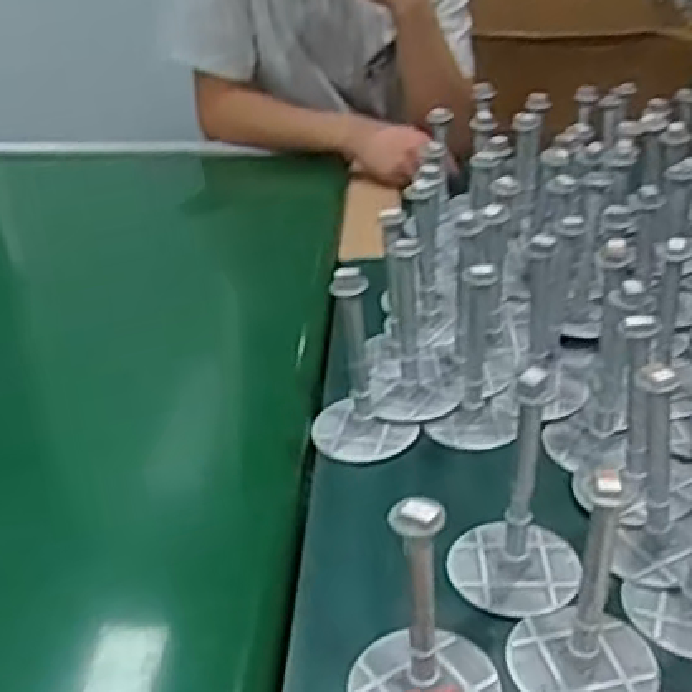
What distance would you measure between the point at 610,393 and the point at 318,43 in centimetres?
85.5

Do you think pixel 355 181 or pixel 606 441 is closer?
pixel 606 441

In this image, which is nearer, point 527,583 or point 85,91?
point 527,583

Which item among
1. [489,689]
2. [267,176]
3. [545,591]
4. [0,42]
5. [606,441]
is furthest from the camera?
[0,42]

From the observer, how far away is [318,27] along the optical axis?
4.577 ft

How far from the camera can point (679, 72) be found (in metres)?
1.80

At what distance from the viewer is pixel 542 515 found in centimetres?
75.2

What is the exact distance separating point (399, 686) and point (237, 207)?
42.51 inches

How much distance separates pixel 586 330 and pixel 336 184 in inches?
24.10

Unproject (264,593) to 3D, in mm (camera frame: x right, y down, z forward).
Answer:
(-58, 175, 648)

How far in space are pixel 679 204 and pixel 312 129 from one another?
0.59 meters

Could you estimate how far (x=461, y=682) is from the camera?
0.58 m

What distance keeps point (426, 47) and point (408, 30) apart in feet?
0.11

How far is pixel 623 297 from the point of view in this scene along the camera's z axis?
0.72m

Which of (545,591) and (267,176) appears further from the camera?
(267,176)

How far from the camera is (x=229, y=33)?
54.14 inches

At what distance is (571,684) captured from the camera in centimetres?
57.9

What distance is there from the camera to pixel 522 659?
59.6 cm

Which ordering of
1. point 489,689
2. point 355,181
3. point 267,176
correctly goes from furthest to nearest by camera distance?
point 267,176 → point 355,181 → point 489,689

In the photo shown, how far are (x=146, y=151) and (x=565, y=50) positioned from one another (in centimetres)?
93.0

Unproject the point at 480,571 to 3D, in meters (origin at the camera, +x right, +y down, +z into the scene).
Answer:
(0.098, 0.164, 0.668)

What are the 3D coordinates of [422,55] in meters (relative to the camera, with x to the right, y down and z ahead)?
(0.105, -0.397, 1.270)

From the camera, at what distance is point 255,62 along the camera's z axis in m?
1.40
